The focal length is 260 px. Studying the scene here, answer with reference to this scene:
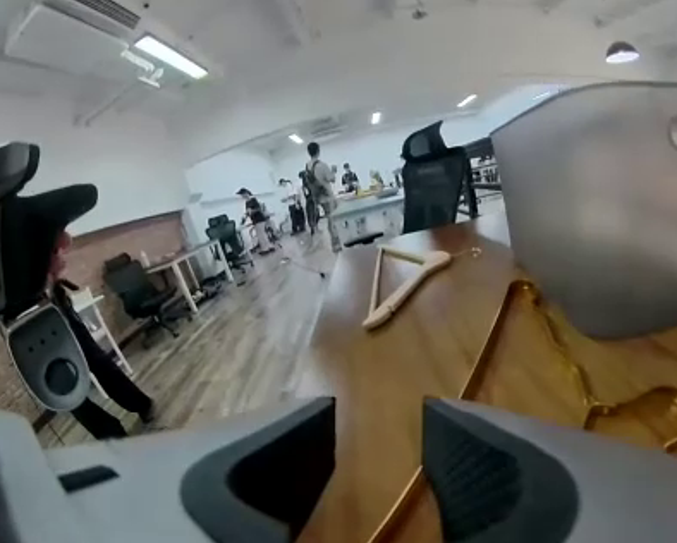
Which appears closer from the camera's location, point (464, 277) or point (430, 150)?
point (464, 277)

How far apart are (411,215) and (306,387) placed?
1.296 m

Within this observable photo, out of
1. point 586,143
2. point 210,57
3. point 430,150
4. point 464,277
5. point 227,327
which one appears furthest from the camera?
point 210,57

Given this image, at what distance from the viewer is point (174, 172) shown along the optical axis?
163.19 inches

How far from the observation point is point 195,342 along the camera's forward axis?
7.882 feet

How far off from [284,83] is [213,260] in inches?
131.63

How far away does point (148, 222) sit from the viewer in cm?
365.6

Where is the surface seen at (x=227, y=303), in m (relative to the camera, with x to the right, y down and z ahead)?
(-1.454, 0.412, 3.312)

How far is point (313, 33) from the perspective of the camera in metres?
3.104

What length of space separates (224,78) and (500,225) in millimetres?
4853

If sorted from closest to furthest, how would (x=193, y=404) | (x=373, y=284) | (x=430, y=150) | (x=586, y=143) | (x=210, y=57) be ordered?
(x=586, y=143) < (x=373, y=284) < (x=430, y=150) < (x=193, y=404) < (x=210, y=57)

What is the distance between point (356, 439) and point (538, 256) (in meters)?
0.316

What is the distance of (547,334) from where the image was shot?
223 millimetres

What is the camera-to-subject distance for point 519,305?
288 mm

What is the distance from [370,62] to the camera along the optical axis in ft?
11.108

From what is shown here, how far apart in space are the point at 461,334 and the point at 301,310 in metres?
2.251

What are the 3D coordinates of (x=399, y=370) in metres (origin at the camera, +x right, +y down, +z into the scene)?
(0.064, 0.108, 0.266)

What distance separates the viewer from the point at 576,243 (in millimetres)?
182

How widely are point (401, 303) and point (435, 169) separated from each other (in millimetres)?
1036

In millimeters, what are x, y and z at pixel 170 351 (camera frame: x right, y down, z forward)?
(-1688, 786, 2360)

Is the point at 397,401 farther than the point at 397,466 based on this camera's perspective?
Yes

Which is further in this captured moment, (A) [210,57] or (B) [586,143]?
(A) [210,57]

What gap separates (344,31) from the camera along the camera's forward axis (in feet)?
10.418
